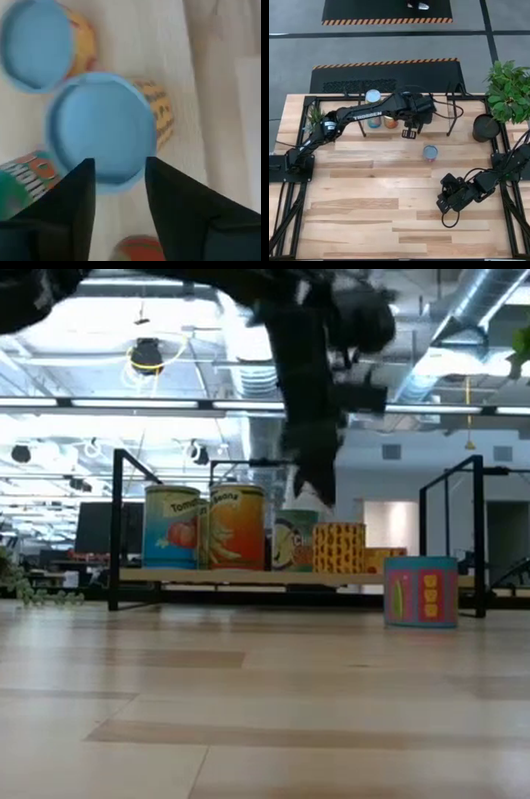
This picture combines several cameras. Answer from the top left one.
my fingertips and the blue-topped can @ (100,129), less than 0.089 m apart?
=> Yes.
